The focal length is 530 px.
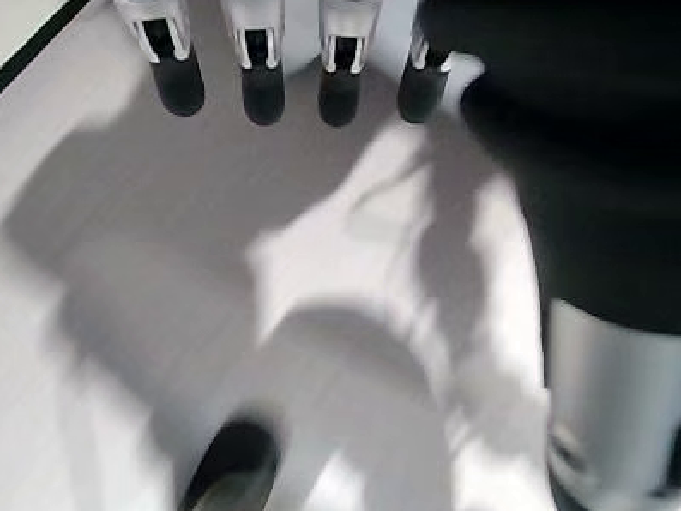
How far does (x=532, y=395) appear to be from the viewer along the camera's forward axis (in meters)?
0.656

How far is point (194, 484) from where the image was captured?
1.584ft

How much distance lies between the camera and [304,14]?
20.87 inches

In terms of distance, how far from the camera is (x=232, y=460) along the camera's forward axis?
49.6 cm

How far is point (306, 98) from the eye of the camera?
63.1 centimetres
